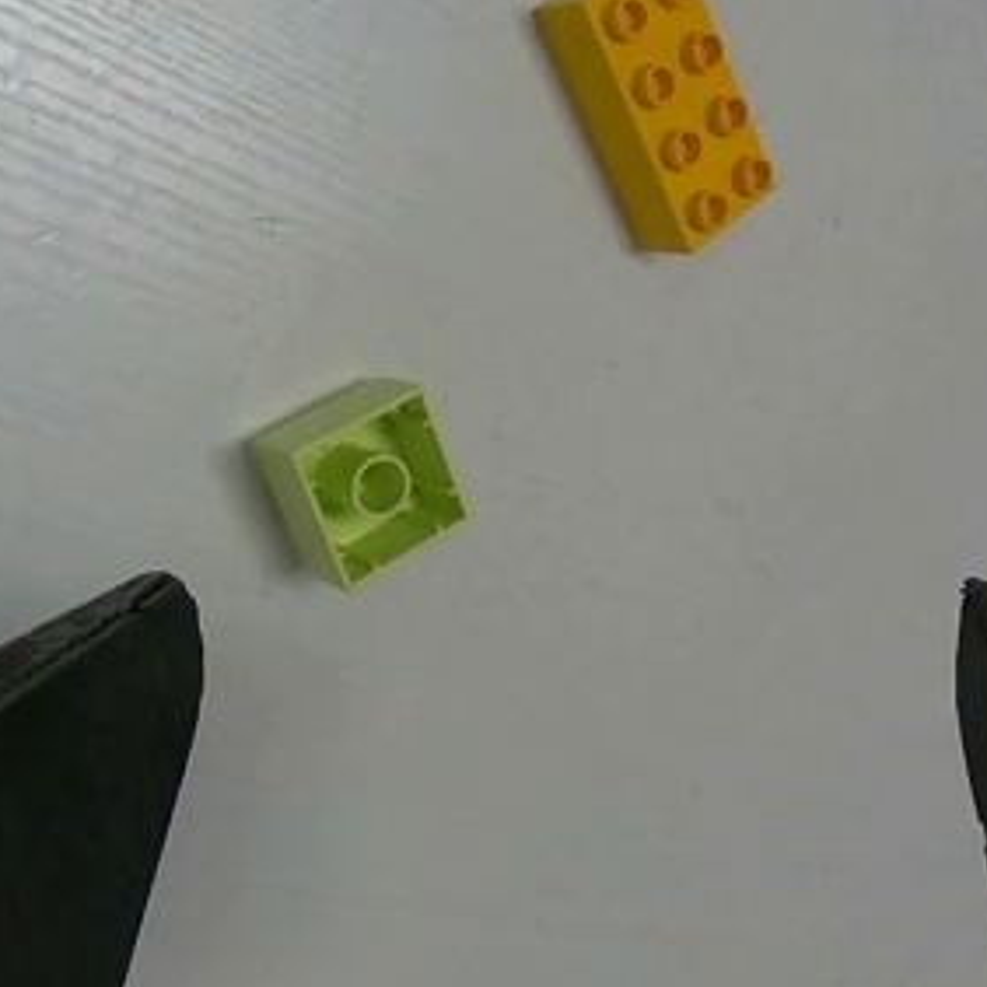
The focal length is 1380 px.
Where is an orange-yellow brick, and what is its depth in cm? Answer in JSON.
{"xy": [635, 40], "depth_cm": 30.0}
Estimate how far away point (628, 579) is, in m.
0.348
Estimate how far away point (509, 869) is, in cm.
33.8
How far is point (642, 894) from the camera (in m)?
0.368
